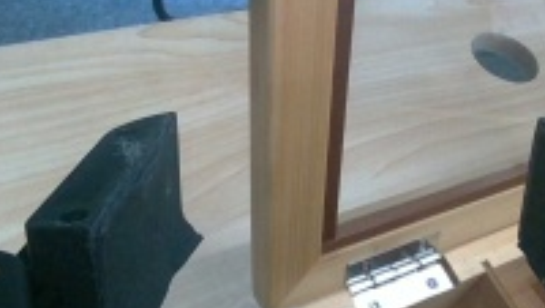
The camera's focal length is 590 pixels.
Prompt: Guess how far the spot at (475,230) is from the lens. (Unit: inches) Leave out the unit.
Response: 8.3

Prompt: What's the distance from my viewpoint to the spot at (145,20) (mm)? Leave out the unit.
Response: 1224

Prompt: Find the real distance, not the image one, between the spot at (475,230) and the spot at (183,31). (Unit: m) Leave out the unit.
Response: 0.222

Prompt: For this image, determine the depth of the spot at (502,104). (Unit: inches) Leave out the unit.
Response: 8.1

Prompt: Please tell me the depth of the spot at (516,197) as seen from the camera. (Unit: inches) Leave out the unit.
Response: 8.5

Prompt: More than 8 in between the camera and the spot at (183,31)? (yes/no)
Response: yes

